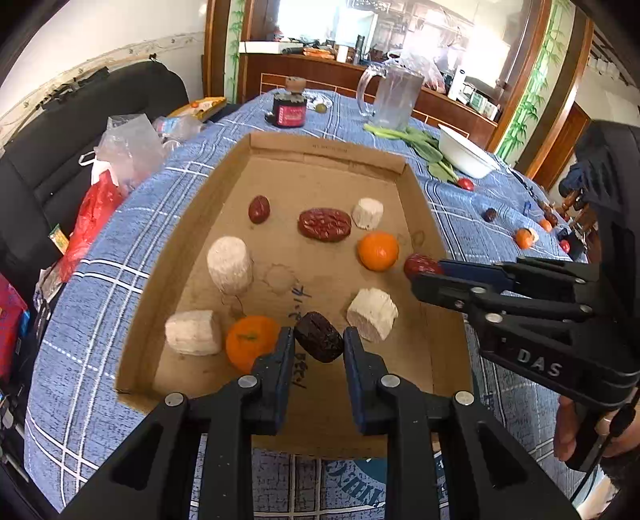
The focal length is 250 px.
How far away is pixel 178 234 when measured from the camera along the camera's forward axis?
15.6 cm

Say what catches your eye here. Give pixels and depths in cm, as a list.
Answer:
- shallow cardboard tray (328, 148): 27.4 cm
- red date (420, 266): 15.2 cm
- dark date (319, 337): 11.2 cm

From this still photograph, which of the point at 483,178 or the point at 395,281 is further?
the point at 483,178

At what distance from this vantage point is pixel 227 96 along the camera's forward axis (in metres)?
1.115

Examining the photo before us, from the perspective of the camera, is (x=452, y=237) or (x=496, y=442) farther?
(x=452, y=237)

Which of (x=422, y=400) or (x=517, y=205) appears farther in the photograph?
(x=517, y=205)

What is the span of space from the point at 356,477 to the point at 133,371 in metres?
0.147

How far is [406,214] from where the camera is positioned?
0.851 ft

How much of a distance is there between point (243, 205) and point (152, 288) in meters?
0.128

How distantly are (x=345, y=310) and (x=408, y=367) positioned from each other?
0.063m

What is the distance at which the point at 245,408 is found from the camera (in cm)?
6.5

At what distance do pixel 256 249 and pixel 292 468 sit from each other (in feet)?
0.534

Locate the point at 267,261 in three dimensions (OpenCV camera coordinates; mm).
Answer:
(-40, -7, 191)

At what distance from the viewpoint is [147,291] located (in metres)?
0.122

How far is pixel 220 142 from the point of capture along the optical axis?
0.936 feet

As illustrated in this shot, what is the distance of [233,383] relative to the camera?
7.2cm

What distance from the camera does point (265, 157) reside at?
0.285 metres

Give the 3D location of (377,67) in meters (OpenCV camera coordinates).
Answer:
(0.104, -0.362, 0.320)
